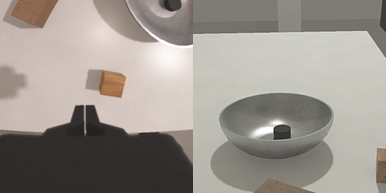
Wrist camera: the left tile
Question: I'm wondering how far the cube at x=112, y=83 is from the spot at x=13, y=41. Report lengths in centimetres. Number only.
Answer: 17.3

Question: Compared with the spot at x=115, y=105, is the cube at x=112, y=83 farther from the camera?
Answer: No

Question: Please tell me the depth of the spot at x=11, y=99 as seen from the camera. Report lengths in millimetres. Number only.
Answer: 255

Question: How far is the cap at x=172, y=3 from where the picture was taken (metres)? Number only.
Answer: 0.202

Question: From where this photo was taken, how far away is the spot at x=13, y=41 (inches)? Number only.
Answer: 8.8

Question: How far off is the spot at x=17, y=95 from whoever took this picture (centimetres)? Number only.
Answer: 25.3

